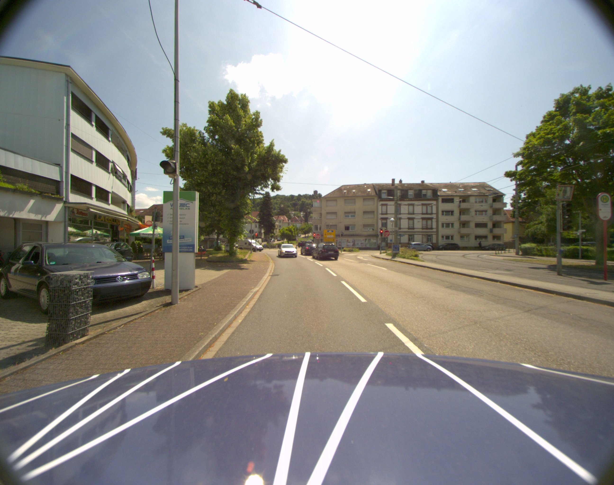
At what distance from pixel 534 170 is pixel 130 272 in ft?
76.7

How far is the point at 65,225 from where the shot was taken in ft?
43.3

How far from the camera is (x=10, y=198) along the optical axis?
10.8 m

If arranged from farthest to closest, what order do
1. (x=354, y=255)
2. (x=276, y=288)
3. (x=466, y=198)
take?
1. (x=466, y=198)
2. (x=354, y=255)
3. (x=276, y=288)

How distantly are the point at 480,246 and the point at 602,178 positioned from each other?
126 feet

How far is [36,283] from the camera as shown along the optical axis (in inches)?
168

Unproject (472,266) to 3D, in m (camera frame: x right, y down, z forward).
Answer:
(11.79, 1.53, 15.43)

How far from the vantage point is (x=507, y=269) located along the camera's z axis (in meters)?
13.5

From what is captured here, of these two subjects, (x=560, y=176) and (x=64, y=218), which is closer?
(x=64, y=218)

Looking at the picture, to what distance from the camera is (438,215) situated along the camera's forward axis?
47.9 metres

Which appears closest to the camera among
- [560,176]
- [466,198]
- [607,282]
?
[607,282]

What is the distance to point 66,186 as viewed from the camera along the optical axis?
13234mm

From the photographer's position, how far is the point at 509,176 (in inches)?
696

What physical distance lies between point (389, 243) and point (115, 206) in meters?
46.3

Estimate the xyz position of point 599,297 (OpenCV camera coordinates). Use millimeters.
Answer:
(8255, 1486, 6113)

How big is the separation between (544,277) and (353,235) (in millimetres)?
37972

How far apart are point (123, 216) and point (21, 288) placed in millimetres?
16724

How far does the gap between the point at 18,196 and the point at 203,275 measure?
1045cm

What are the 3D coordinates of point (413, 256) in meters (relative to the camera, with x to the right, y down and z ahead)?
(9.10, 1.00, 18.63)

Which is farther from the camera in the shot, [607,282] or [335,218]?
[335,218]

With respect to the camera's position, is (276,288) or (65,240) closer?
(276,288)

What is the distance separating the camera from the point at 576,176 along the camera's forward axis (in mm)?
14827

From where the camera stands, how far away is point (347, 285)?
8.25 m
